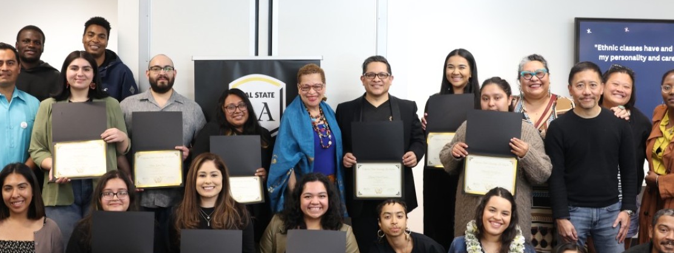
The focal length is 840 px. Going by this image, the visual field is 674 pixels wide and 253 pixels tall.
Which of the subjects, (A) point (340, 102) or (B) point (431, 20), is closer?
(A) point (340, 102)

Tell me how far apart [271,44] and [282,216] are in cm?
167

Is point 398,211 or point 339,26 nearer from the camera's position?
point 398,211

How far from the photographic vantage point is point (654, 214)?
4338 mm

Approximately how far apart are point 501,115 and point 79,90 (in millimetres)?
2131

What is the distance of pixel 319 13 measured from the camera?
5.48m

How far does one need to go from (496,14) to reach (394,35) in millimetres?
1716

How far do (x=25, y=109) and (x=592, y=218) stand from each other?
9.56ft

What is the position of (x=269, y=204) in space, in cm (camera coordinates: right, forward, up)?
(-37, 456, -42)

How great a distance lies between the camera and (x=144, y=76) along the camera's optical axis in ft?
17.8

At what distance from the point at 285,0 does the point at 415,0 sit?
1.76m

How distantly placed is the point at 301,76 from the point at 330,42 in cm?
92

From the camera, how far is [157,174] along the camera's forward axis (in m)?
4.35

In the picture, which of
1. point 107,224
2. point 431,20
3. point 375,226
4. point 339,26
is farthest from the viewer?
point 431,20

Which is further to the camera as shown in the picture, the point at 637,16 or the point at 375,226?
the point at 637,16

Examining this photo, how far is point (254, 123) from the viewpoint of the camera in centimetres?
459

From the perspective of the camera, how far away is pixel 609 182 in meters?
4.20

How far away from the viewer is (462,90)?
4790mm

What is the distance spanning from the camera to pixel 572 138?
417cm

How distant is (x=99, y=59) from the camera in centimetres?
505

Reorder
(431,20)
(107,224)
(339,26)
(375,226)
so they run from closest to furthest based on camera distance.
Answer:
(107,224) → (375,226) → (339,26) → (431,20)

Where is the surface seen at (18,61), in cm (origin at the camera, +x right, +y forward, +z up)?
(-168, 440, 34)

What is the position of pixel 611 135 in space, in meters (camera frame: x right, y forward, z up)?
(1.34, 4.17, -0.04)
